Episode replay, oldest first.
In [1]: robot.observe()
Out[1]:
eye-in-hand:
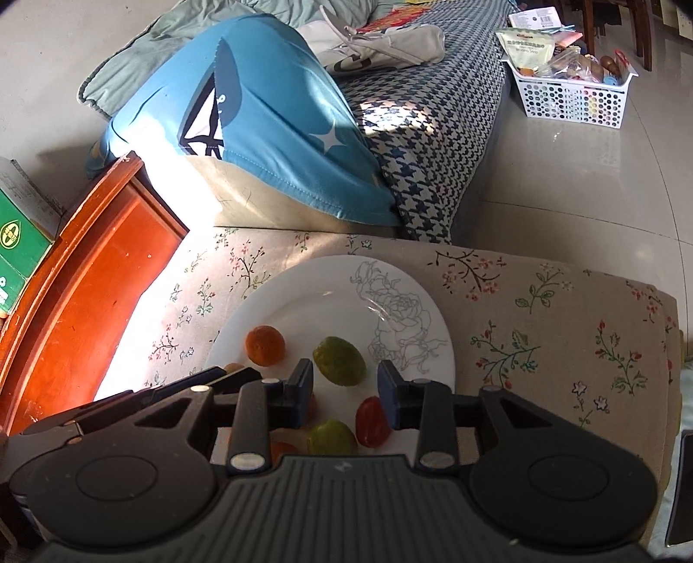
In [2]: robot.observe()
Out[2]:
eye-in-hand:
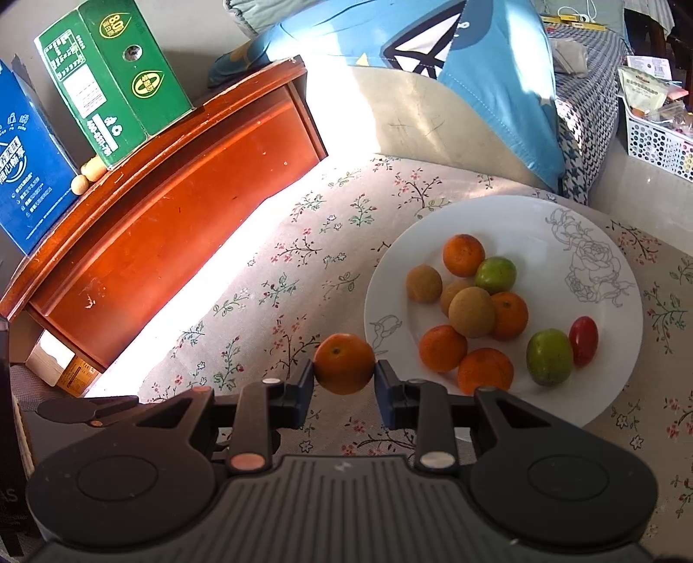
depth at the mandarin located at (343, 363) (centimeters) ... 12.6
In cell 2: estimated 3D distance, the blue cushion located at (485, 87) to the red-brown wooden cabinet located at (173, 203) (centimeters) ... 35.2
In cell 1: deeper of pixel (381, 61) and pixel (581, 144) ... pixel (581, 144)
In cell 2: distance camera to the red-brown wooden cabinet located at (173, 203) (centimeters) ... 33.7
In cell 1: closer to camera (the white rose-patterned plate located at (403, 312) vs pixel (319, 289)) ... white rose-patterned plate located at (403, 312)
